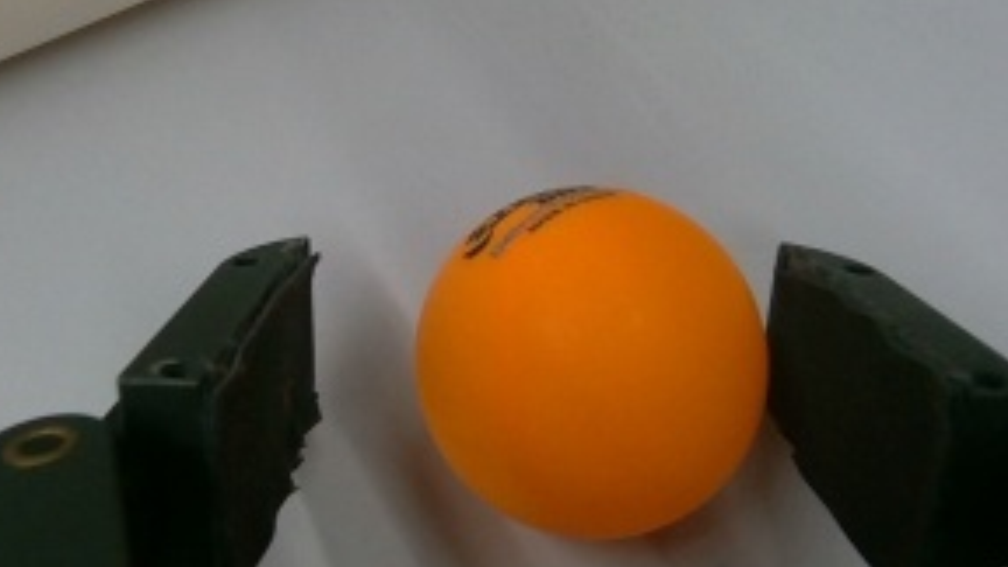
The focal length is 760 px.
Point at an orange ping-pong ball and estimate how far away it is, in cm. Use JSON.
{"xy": [589, 358], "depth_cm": 7.4}
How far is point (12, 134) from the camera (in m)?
0.131
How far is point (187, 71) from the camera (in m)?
0.138
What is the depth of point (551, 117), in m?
0.132
